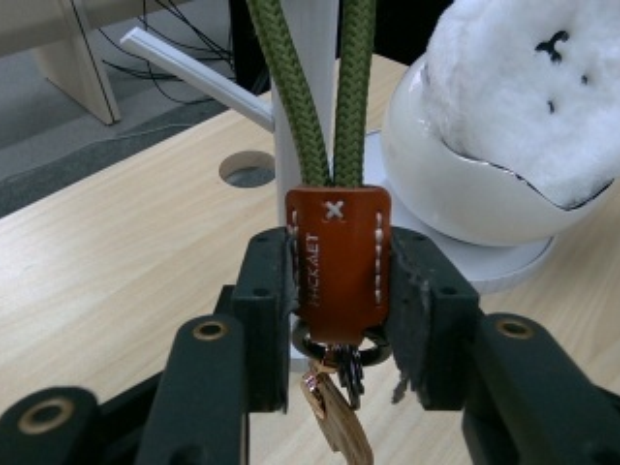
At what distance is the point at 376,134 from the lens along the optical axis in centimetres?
35.7

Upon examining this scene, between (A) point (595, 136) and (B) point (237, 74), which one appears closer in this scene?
(A) point (595, 136)

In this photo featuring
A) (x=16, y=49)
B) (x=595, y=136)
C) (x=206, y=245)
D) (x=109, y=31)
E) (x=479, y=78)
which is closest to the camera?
(x=479, y=78)

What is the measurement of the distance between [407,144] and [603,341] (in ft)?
0.53

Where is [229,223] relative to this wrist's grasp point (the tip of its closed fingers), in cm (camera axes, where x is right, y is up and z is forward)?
(-6.6, 1.4, 18.7)

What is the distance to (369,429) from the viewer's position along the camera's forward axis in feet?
0.68

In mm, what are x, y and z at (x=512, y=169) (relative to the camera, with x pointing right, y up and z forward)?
(100, 31, 208)

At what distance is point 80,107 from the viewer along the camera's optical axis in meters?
1.57

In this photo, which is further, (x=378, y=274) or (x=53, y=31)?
(x=53, y=31)

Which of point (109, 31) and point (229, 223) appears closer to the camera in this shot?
point (229, 223)

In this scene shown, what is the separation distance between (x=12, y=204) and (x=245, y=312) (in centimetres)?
142.0

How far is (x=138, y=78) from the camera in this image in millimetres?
1726

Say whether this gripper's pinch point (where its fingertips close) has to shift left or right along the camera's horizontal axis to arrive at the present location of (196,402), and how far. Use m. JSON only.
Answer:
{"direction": "left", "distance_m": 0.022}

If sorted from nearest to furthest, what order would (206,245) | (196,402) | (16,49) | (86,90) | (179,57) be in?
(196,402), (179,57), (206,245), (16,49), (86,90)

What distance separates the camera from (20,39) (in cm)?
119.3

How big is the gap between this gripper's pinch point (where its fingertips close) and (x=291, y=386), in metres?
0.13

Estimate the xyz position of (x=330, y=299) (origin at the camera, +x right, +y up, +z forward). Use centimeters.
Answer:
(0.4, -1.5, 9.4)

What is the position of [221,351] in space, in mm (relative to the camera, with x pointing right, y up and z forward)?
(-13, -18, 63)

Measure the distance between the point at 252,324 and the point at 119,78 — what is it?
1.94m

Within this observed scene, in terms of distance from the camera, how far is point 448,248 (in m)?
0.27

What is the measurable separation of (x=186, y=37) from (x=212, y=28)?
135 millimetres

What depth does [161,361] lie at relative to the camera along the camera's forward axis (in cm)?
22.7

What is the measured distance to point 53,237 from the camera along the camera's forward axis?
0.942 feet

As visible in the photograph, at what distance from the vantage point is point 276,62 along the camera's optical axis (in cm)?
8.9

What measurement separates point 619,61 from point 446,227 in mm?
122

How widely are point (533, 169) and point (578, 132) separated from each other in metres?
0.04

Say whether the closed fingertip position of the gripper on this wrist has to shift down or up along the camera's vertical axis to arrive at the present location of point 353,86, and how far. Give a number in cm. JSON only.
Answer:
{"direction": "up", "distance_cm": 3.8}
